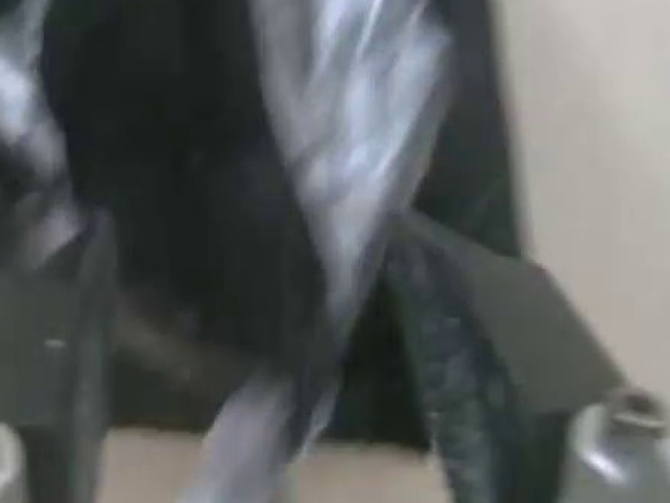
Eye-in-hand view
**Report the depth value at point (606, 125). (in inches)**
15.4 inches

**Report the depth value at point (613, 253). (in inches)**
16.2 inches

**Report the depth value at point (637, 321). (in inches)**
16.6 inches

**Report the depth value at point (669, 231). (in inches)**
15.9 inches

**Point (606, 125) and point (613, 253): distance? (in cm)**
5.2 centimetres

